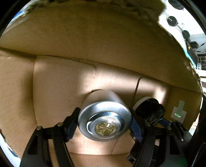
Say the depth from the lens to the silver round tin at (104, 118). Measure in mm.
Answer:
81 millimeters or so.
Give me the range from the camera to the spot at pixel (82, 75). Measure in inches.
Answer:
It's 5.3 inches away.
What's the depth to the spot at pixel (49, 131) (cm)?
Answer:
Looks like 6.2 centimeters.
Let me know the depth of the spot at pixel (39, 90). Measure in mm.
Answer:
The spot at pixel (39, 90) sits about 121 millimeters away.
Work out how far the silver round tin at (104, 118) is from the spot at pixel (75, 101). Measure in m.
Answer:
Approximately 0.082 meters.
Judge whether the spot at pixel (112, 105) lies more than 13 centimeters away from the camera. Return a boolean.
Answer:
false
